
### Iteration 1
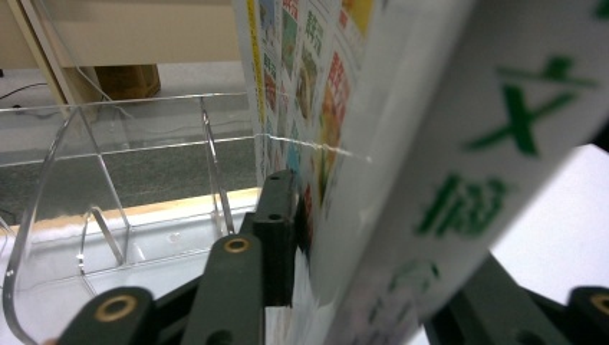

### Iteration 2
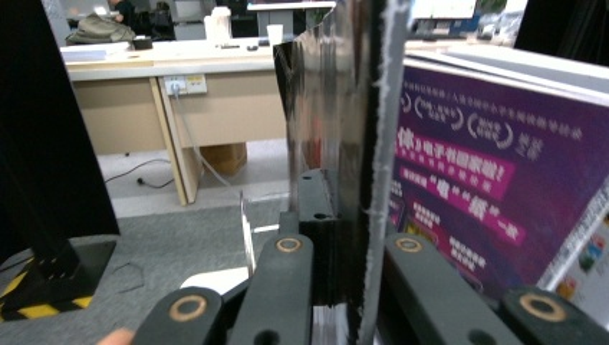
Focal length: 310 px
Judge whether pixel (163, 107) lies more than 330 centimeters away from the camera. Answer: no
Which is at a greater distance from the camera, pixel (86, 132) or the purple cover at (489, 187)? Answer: pixel (86, 132)
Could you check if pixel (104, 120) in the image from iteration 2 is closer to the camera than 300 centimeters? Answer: yes
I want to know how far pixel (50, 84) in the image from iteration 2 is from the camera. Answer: 92 centimeters
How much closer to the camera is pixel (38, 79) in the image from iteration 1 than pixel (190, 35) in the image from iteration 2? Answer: 204 centimeters
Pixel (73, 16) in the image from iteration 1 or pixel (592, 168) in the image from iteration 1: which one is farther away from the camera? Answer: pixel (73, 16) in the image from iteration 1
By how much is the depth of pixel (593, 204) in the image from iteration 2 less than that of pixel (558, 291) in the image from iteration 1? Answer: 14 centimeters
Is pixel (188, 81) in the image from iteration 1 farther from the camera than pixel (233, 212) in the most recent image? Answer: yes
